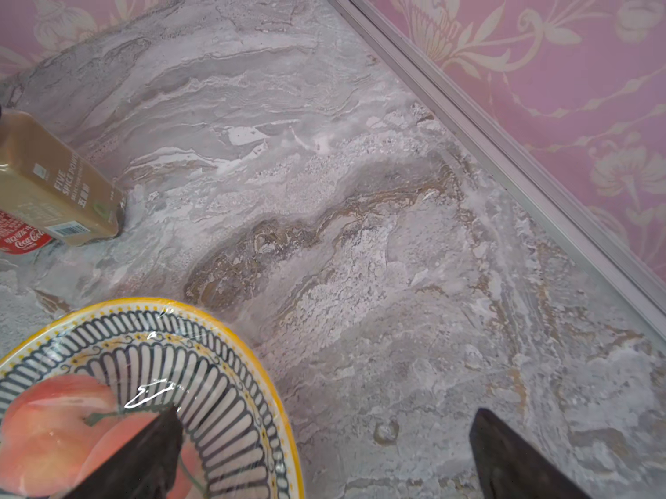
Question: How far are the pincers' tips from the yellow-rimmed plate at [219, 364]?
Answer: 9.9 cm

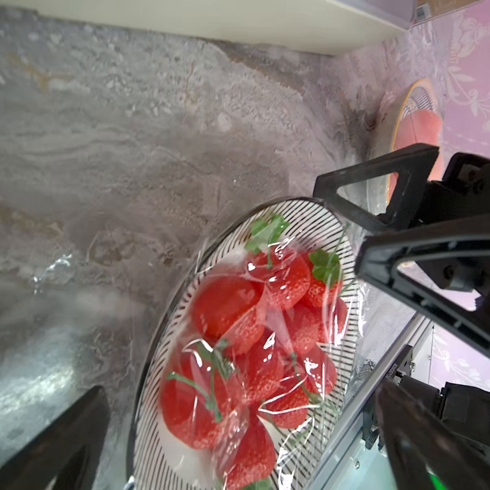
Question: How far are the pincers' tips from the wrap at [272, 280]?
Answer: 7.1 cm

